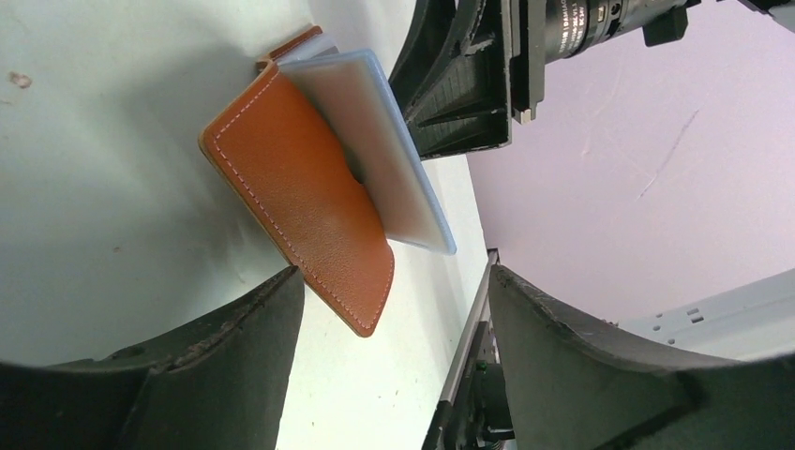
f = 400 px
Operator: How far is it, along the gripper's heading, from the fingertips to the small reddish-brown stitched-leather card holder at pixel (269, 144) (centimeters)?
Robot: It's 2.9 centimeters.
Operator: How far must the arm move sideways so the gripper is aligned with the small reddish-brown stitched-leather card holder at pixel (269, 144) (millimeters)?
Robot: Estimate: 43 millimeters left.
